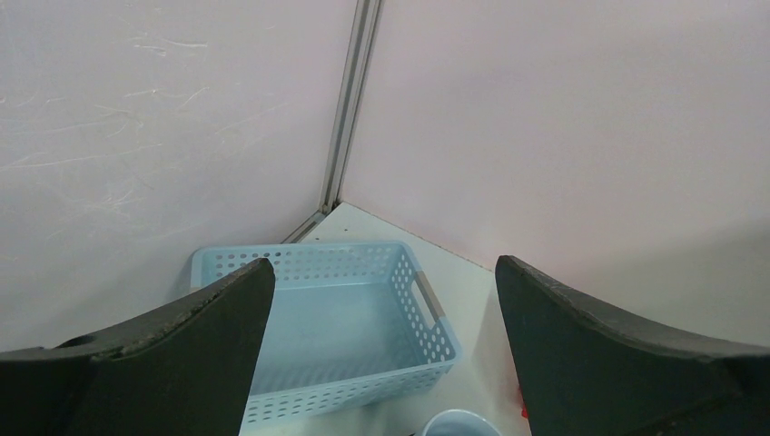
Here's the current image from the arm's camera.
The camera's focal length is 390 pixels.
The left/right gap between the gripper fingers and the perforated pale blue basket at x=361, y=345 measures 3 centimeters left.
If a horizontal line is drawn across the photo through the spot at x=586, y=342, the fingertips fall above it.
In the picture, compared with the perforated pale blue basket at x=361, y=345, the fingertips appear higher.
